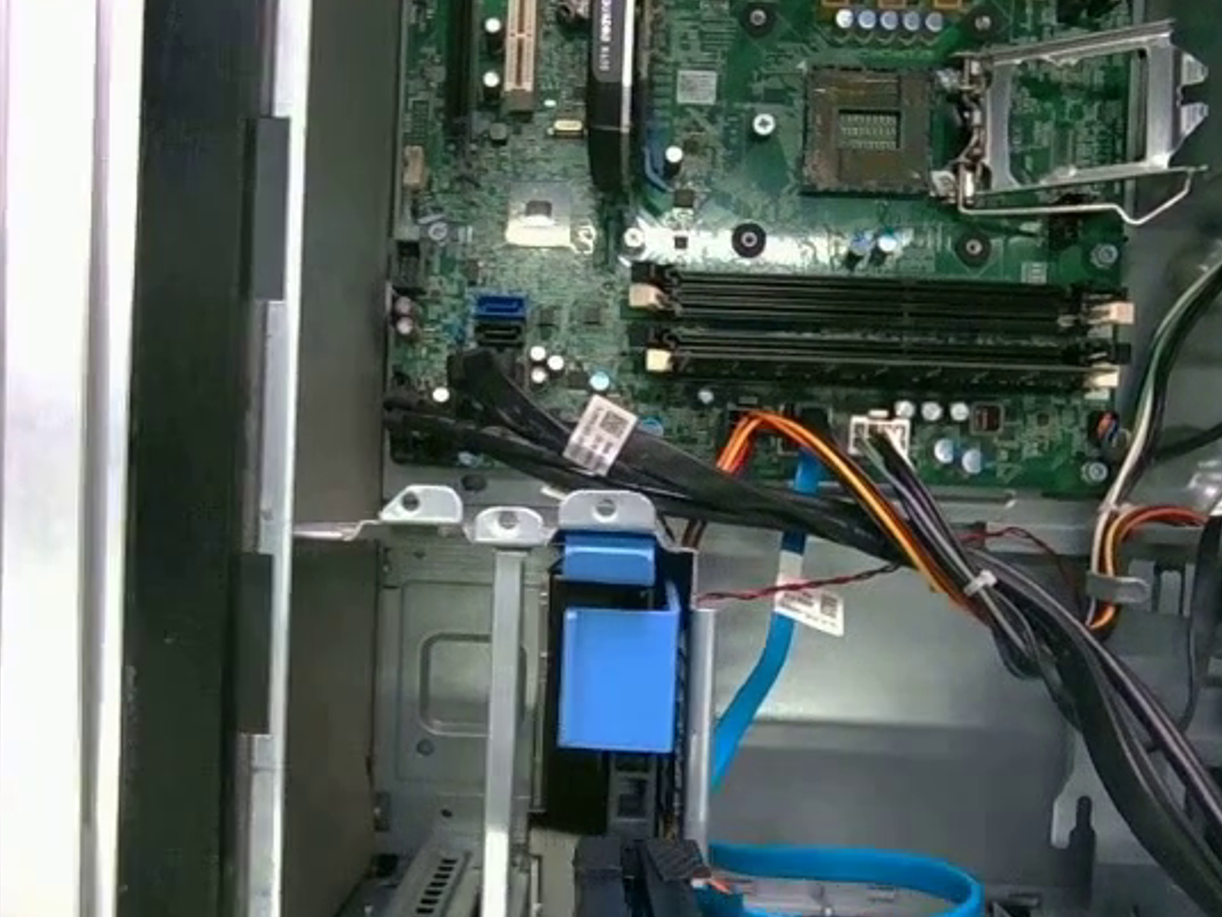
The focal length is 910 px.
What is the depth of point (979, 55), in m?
0.293
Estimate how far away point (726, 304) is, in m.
0.294
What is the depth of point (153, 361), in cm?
15.2
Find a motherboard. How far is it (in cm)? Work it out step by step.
Location: (678, 199)
Edge pixels: (398, 228), (1123, 234)
Apparent span = sqrt((1123 - 398)**2 + (234 - 228)**2) = 725 px
Actual span ~ 24.2 cm
Distance = focal length * actual span / apparent span = 910 * 24.2 / 725 = 30.4 cm
